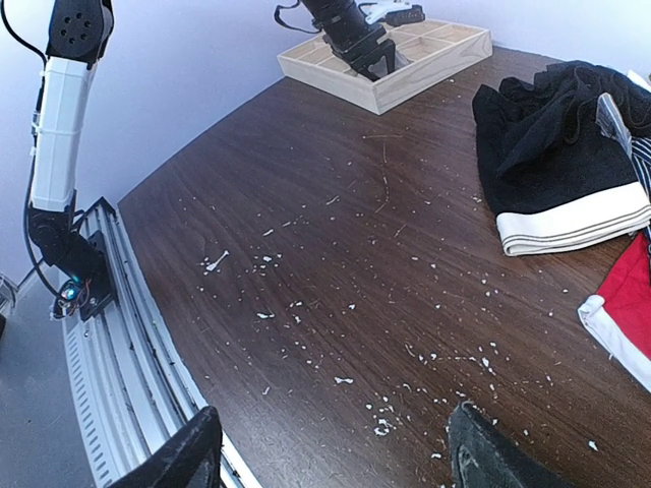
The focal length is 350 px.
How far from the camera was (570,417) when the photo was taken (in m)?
0.176

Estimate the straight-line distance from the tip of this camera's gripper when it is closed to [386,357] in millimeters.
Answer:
171

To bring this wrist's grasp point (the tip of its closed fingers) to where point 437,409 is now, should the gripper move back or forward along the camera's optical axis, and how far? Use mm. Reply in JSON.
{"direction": "forward", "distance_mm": 123}

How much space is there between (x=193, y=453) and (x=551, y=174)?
331 mm

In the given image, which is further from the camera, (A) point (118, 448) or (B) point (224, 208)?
(B) point (224, 208)

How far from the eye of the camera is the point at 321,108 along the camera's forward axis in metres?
0.536

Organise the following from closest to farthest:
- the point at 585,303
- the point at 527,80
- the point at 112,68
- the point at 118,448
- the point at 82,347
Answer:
the point at 585,303 < the point at 118,448 < the point at 82,347 < the point at 527,80 < the point at 112,68

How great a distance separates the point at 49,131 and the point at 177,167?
1.002ft

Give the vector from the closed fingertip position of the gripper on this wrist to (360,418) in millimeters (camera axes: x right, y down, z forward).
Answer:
(21, 74, 137)

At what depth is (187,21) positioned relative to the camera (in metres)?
0.540

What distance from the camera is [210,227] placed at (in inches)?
16.74

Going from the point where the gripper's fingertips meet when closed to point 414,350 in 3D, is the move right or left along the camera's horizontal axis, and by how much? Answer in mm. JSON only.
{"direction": "right", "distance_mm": 63}

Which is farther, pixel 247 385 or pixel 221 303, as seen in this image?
pixel 221 303

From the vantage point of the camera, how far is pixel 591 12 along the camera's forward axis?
34.0cm

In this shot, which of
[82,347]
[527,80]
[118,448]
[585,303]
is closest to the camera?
[585,303]

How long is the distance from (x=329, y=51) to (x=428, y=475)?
27.12 inches

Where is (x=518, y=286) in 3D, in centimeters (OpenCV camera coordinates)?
(15.3, 3.7, 25.1)

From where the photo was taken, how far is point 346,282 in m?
0.310

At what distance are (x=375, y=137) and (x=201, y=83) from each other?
41.1 centimetres

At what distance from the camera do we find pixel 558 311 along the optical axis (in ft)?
0.740

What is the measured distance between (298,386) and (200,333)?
12.5 cm

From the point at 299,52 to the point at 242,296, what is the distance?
21.80 inches

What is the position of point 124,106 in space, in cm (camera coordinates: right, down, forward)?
(-39.0, -25.6, 54.1)

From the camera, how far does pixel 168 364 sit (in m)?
0.310

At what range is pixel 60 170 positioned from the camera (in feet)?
0.973

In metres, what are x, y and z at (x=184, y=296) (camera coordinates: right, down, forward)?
(-0.164, 0.062, 0.362)

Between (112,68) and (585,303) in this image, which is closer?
(585,303)
